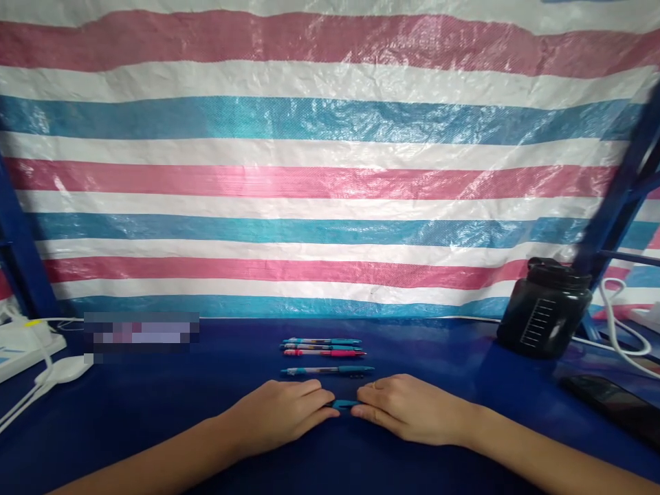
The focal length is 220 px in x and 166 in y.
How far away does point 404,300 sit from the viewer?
0.53m

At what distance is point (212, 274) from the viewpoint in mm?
526

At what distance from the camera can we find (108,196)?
0.44 m

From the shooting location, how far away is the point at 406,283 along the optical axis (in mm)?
515

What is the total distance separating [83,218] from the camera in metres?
0.45

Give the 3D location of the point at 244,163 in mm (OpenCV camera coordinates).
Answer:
(-158, -205, 395)

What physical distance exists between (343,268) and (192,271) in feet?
1.21

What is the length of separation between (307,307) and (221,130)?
1.718 feet

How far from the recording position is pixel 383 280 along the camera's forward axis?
0.53 meters

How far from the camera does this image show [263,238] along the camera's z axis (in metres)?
0.49

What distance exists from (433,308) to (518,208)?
0.34 metres

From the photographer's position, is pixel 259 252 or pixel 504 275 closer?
pixel 259 252

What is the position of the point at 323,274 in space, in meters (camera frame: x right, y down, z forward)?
(-0.016, 0.087, 0.536)

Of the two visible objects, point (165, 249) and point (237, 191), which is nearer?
point (237, 191)

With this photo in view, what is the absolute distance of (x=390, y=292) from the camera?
52.3 centimetres

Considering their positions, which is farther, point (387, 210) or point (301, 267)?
point (301, 267)

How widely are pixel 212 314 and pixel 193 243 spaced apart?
0.830 feet

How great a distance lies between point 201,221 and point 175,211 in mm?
60

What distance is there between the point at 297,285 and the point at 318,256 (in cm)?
11.8

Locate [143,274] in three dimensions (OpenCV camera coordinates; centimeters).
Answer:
(-45.7, 8.9, 51.4)

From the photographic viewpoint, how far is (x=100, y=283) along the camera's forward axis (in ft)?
1.65
